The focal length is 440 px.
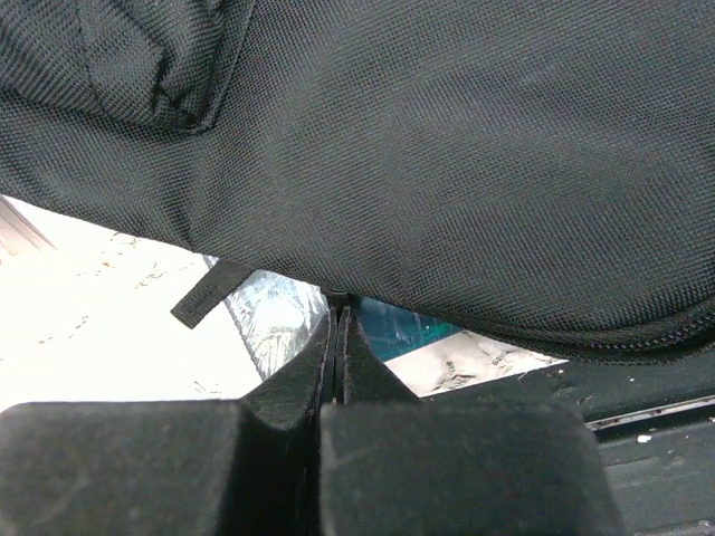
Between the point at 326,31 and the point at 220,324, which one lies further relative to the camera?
the point at 220,324

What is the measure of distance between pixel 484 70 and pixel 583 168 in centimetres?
3.7

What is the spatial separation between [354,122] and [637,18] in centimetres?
7.6

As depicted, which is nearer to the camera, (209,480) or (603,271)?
(209,480)

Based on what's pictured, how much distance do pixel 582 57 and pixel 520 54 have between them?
0.62 inches

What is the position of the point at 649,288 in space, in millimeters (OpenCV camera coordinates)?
(68, 4, 103)

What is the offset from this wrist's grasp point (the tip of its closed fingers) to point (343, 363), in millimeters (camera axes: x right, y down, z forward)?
(2, 2, -47)

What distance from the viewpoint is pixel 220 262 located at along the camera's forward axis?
15.1 cm

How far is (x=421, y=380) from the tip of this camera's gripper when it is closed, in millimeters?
49

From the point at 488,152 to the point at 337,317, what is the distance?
69 millimetres

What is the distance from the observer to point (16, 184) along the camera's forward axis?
0.117 metres

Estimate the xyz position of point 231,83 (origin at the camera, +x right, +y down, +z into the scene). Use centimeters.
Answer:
(-3.6, -5.3, 12.3)

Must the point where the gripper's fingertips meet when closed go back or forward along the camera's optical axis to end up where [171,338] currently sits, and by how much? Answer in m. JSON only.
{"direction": "forward", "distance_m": 0.041}

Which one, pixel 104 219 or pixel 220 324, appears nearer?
pixel 104 219

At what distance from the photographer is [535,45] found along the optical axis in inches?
4.50

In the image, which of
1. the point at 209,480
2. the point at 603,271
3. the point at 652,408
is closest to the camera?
the point at 209,480

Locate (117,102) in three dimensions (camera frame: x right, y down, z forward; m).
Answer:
(-0.061, -0.042, 0.108)

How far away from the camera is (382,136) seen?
0.120 m

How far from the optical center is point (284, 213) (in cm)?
12.5

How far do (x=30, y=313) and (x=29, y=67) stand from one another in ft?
0.451

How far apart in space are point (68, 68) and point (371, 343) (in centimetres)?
11.4

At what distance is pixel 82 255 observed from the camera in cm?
19.2

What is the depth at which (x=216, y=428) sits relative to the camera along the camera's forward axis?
0.110ft

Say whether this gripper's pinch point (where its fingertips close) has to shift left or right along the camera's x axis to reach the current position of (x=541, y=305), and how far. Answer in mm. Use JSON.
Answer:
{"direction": "right", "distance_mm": 52}

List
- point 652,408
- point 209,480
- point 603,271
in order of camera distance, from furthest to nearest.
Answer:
1. point 652,408
2. point 603,271
3. point 209,480

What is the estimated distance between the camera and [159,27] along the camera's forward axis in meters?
0.110

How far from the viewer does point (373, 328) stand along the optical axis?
15.0 centimetres
